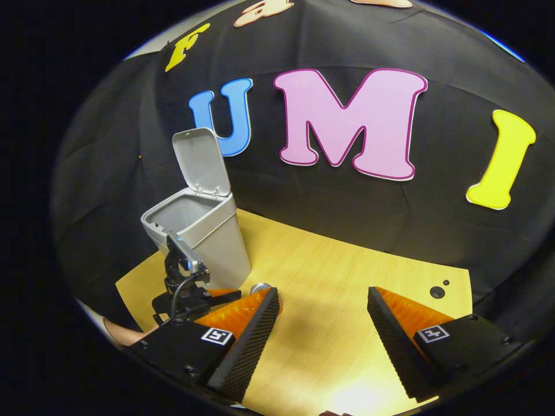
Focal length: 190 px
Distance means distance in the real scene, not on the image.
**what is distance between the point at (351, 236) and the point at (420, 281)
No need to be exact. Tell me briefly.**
292 mm or so.

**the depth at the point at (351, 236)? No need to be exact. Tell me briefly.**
About 572 mm from the camera.

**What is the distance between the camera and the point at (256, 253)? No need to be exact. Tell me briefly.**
That's 631 mm.

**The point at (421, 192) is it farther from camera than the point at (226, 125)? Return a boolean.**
False

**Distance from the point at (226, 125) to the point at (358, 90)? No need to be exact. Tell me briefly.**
Somewhere around 441 mm.

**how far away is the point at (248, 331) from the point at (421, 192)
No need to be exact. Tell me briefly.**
The distance is about 456 mm.

